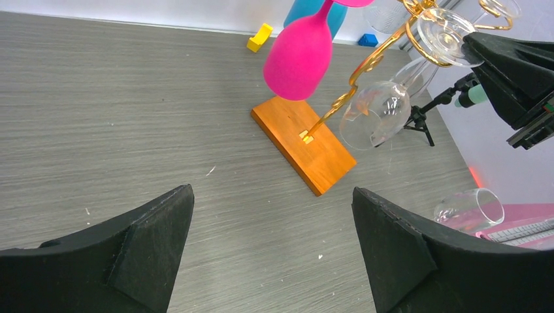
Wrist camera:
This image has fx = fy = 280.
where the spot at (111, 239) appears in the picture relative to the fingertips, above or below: Below.
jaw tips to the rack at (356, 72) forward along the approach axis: 0.254 m.
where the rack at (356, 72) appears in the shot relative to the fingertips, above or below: Above.
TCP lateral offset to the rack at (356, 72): Right by 0.113 m.
